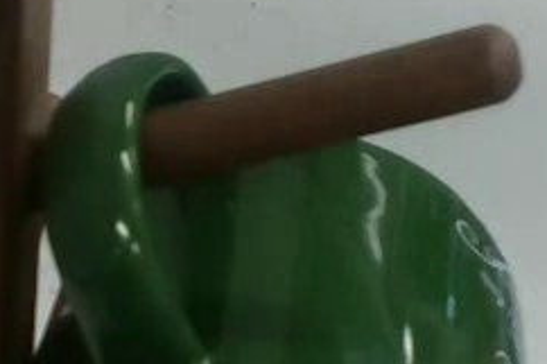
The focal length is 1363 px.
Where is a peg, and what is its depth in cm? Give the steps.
Location: (335, 102)
Endpoints: (142, 151), (519, 57)
Size in pixels = sqrt((519 - 142)**2 + (151 - 57)**2) = 389 px
True size ~ 4.6 cm
Depth = focal length * true size / size in pixels = 1363 * 4.6 / 389 = 16.1 cm
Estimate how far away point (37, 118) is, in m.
0.167
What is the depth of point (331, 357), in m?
0.174
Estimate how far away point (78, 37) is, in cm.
65.5
